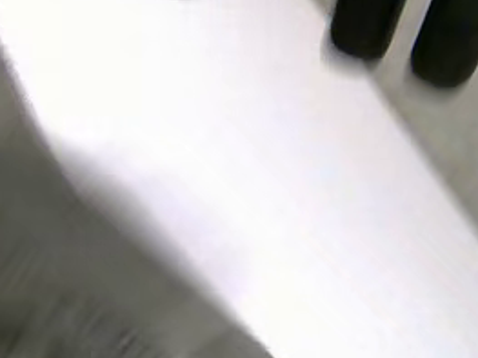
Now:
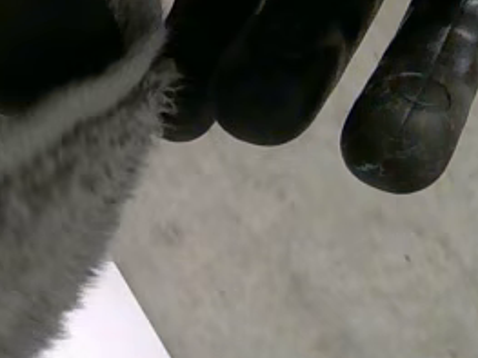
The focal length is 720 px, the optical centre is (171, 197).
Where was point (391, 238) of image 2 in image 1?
out of view
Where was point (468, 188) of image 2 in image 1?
out of view
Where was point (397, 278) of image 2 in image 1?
out of view
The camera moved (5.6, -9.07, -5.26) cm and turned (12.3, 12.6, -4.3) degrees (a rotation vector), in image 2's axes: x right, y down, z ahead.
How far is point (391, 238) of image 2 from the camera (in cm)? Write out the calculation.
In image 1: out of view, so can't triangulate
Estimated depth: about 68.2 cm
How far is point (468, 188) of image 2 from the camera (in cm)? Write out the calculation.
In image 1: out of view, so can't triangulate
Estimated depth: about 65.6 cm
